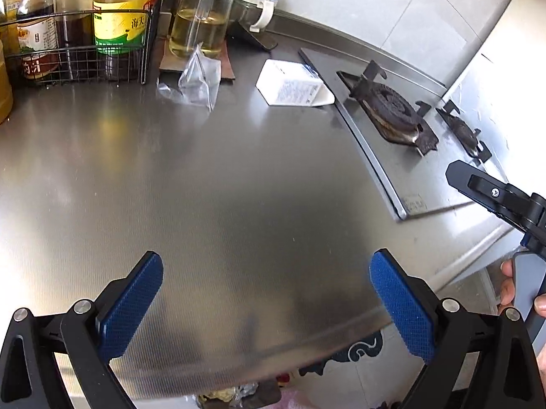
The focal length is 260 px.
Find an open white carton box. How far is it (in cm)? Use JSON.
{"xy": [295, 87], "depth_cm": 31.3}
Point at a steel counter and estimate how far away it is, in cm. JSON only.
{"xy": [184, 183], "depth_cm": 21.0}
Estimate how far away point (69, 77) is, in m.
0.219
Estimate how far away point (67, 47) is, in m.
0.186
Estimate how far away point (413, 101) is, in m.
0.589
